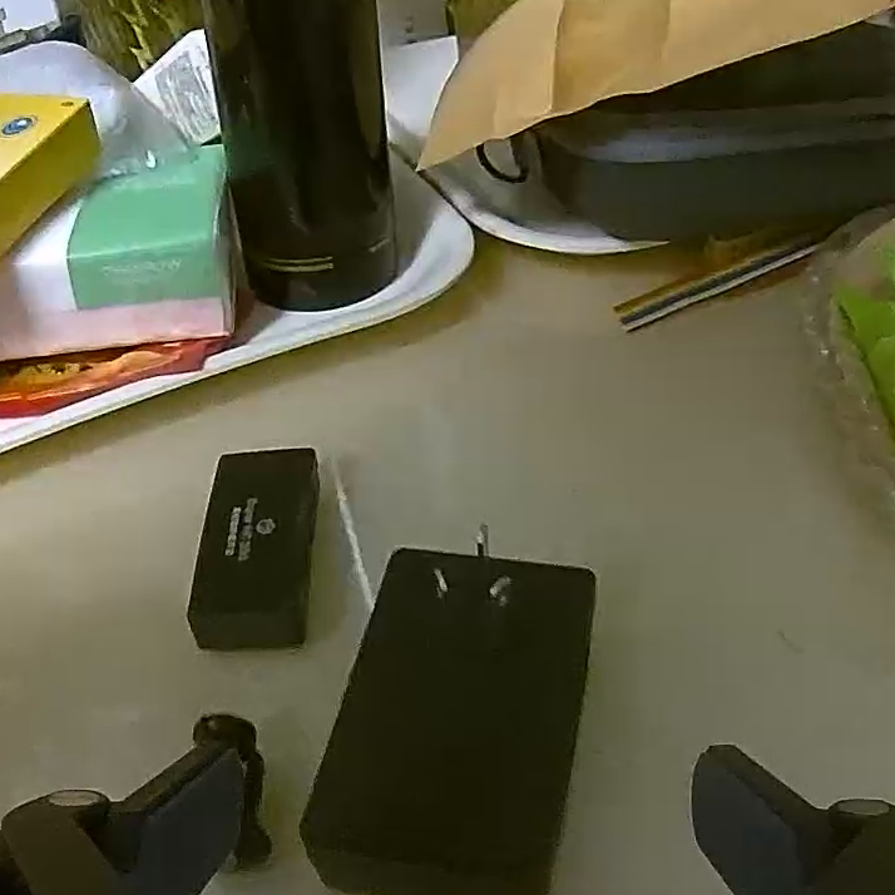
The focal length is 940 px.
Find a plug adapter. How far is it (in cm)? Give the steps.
Location: (459, 717)
Opposite edges: (341, 700), (576, 747)
Apparent span = √((576 − 341)² + (747 − 700)²) = 240 px
Physical span ≈ 5.5 cm
Depth = focal length × physical span / apparent span = 940 × 5.5 / 240 = 21.5 cm
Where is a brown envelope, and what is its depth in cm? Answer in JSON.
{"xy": [713, 14], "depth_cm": 29.8}
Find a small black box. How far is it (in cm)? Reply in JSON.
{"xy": [255, 548], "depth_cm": 26.5}
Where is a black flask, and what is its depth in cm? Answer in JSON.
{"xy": [290, 3], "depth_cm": 28.3}
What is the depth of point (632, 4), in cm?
31.8
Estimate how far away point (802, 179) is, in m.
0.34
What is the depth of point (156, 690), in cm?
25.0
